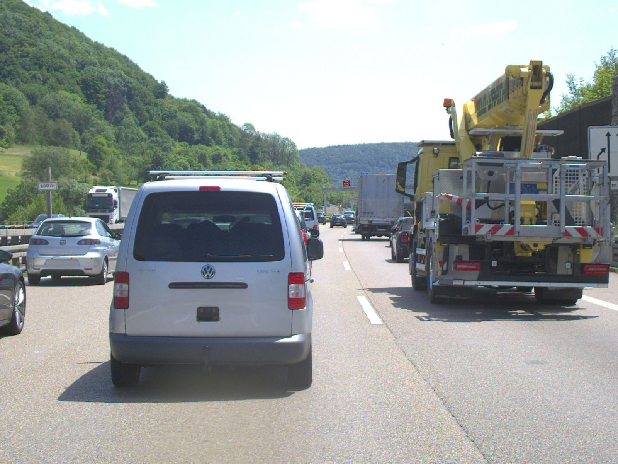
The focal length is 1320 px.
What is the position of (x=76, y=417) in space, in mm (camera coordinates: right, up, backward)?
(-1758, -1387, -9993)

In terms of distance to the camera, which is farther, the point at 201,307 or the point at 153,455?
the point at 201,307

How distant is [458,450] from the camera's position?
8589 mm

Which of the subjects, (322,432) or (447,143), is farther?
(447,143)

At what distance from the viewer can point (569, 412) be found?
34.0ft

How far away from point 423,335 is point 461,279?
4.50 m

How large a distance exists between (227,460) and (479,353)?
6.88 m

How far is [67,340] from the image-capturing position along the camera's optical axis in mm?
15725

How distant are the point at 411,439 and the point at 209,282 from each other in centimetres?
237

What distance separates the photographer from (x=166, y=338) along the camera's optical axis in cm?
1054

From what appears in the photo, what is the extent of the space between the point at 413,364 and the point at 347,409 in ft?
9.75

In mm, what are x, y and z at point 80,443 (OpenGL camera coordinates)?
(-1520, -1397, -8800)

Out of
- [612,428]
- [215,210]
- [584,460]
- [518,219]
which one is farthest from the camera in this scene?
[518,219]

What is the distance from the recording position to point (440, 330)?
17.4m

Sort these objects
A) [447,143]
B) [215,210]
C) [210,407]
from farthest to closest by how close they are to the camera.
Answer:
[447,143], [215,210], [210,407]

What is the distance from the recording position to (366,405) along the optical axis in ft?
34.5

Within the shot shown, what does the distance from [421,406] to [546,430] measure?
4.71 ft

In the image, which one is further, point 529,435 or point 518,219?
point 518,219

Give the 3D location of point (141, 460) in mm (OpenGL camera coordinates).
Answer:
(-1030, -1396, -8148)

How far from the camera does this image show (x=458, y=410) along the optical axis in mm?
10276

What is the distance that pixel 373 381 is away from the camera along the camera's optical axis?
481 inches

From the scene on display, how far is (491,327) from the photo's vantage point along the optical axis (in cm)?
1795

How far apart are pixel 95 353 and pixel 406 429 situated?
18.9ft
